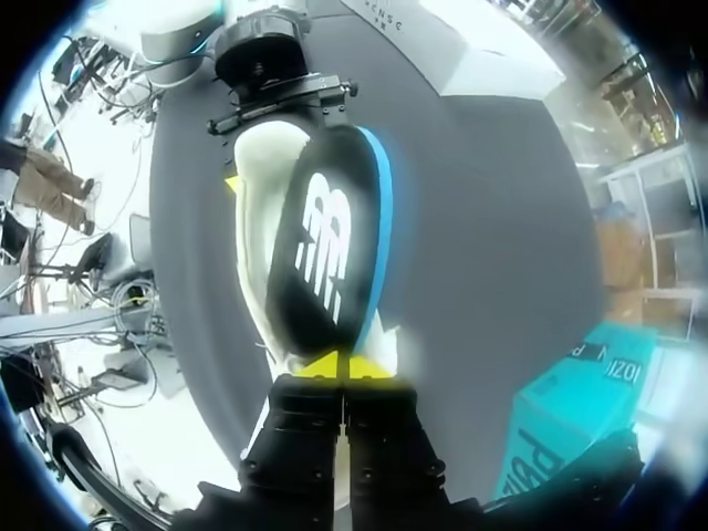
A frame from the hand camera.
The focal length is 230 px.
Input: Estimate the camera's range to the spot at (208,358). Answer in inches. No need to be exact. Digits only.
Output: 8
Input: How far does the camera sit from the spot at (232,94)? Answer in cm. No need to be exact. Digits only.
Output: 22
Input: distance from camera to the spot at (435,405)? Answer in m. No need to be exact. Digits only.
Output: 0.22
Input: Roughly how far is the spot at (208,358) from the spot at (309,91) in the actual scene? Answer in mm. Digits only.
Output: 283
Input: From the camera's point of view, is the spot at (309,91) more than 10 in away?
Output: nope
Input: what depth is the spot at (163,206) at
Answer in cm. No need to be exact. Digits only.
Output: 21
